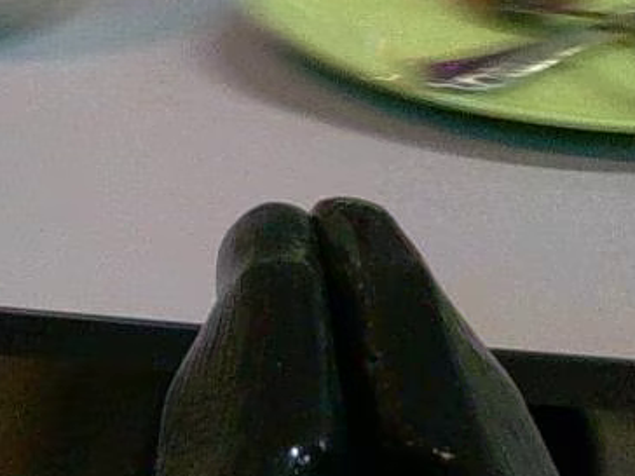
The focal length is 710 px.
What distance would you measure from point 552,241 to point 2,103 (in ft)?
0.646

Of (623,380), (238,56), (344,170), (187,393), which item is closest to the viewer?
(187,393)

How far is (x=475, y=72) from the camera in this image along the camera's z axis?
24.7 centimetres

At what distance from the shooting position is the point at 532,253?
0.651 feet

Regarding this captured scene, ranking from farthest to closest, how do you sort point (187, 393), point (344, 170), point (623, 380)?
1. point (344, 170)
2. point (623, 380)
3. point (187, 393)

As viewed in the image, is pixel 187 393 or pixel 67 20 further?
pixel 67 20

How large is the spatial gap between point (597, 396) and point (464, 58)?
0.434 feet

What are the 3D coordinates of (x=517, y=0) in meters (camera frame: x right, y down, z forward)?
(0.083, -0.100, 0.293)

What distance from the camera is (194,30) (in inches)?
11.75

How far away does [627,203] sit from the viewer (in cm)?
21.5

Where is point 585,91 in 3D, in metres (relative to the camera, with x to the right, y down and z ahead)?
(0.092, -0.051, 0.245)

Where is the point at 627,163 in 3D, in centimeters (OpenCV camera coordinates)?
(9.7, -2.4, 22.7)

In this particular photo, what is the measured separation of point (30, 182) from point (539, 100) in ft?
0.556

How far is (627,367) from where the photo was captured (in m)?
0.171

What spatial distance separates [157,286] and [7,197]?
0.065 m

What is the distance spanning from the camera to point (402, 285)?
0.074 meters

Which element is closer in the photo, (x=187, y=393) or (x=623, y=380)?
(x=187, y=393)

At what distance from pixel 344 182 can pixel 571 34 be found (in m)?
0.123

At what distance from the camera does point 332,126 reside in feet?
0.779

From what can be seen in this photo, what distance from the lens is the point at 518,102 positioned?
233 mm

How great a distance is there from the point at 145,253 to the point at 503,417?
14.1 centimetres

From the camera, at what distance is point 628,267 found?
0.644 feet

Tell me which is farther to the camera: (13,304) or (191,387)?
(13,304)
